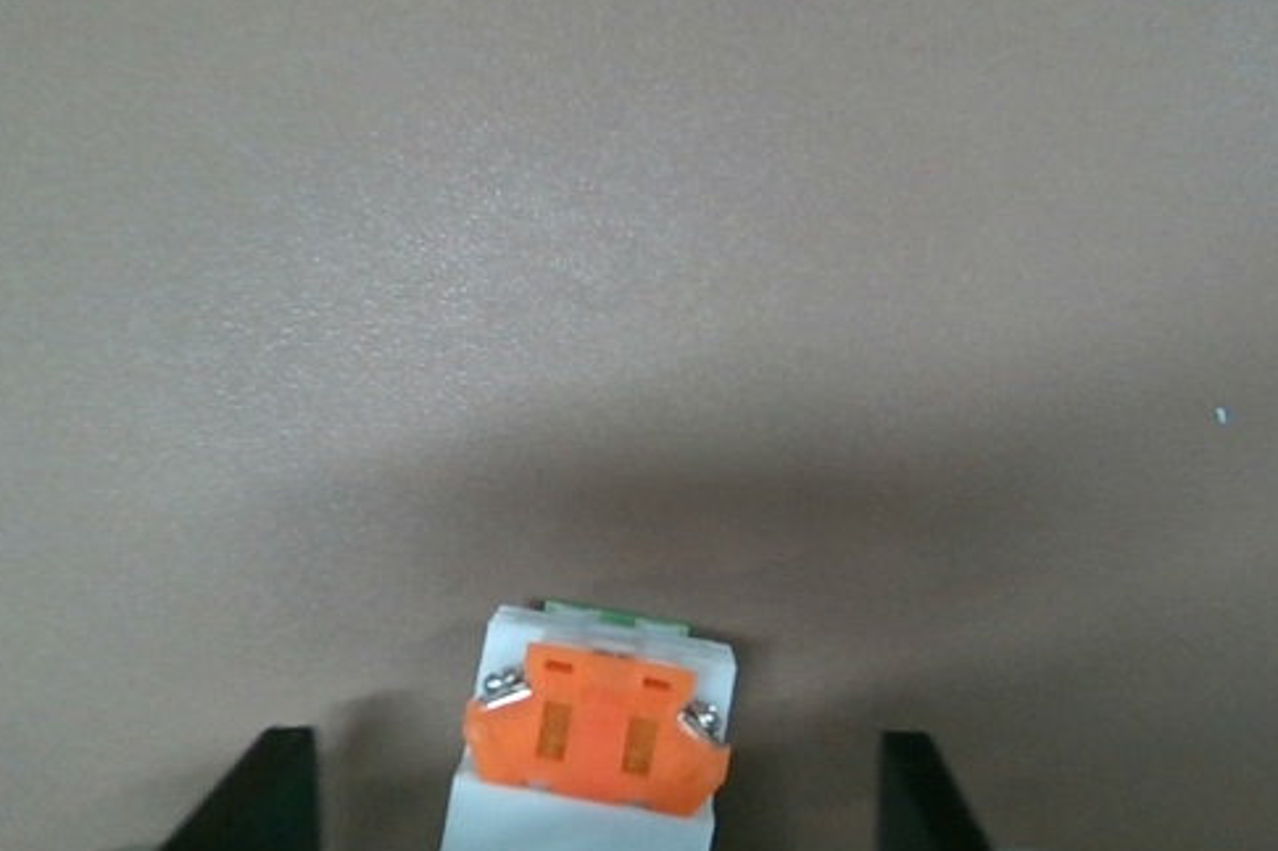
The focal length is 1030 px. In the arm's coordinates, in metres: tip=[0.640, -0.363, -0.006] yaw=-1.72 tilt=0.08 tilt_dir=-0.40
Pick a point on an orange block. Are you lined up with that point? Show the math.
Orange block: pixel (588, 778)
Where the gripper would land: (600, 761)
Gap right in the image ≈ -0.001 m
Gap up in the image ≈ 0.005 m
Image right, in the arm's axes = (cos(yaw), sin(yaw)) = (cos(-1.72), sin(-1.72)) = (-0.149, -0.989)
Image up, in the arm's axes = (-sin(yaw), cos(yaw)) = (0.989, -0.149)
Move = gap right × image right + gap up × image up = -0.001 × (-0.149, -0.989) + 0.005 × (0.989, -0.149) = (0.005, 0.000) m
Target = tip + move = (0.640, -0.363) + (0.005, 0.000) = (0.645, -0.363) m
Length of the move = √(0.005² + 0.000²) = 0.005 m
Lined up (within 0.02 m)? 0.005 < 0.02, so yes
